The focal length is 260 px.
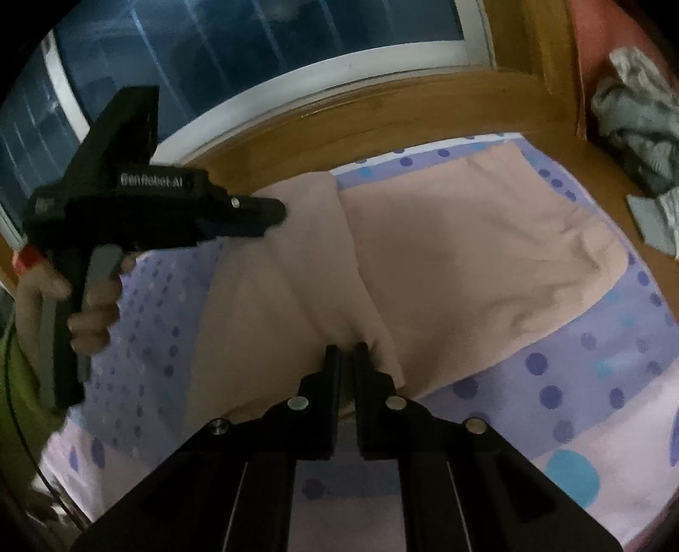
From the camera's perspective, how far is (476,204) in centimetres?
16.3

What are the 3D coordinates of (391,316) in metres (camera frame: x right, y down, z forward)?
(0.025, 0.016, 0.137)

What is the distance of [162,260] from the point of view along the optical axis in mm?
277

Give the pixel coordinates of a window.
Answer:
(255, 51)

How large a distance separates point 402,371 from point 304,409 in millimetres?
59

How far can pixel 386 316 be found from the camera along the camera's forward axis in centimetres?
13.8

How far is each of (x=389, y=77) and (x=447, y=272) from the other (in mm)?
237

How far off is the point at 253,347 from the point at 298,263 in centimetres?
5.8

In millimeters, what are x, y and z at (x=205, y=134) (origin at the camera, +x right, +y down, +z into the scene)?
(-179, -196, 262)

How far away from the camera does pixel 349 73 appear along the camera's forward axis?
0.22 metres

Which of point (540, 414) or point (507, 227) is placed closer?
point (540, 414)

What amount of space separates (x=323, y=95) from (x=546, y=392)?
0.32 m

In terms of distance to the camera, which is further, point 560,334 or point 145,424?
point 145,424

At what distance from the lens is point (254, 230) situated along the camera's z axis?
0.541 ft

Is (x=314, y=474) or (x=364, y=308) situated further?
(x=364, y=308)

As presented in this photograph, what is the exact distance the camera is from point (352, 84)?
228 mm

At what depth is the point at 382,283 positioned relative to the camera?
0.15 metres

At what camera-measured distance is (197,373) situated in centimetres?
14.3
